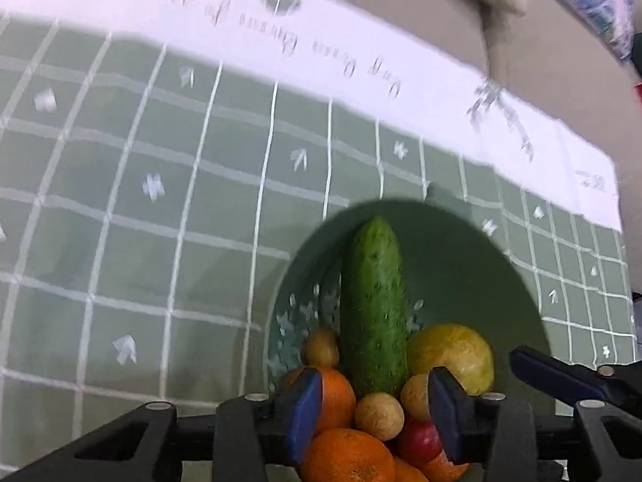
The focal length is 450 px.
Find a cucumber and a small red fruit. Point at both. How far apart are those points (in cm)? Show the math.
Cucumber: at (373, 293), depth ≈ 24.5 cm
Small red fruit: at (417, 444), depth ≈ 23.9 cm
Gap in the image plane ≈ 8.8 cm
Depth gap = 24.5 − 23.9 = 0.6 cm
Distance = √(gap in the image plane² + depth gap²) = √(8.8² + 0.6²) = 8.8 cm
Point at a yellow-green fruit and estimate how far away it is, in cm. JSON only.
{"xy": [458, 348], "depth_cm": 26.9}
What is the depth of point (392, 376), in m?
0.248
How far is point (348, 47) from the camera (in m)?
0.395
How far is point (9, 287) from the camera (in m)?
0.185
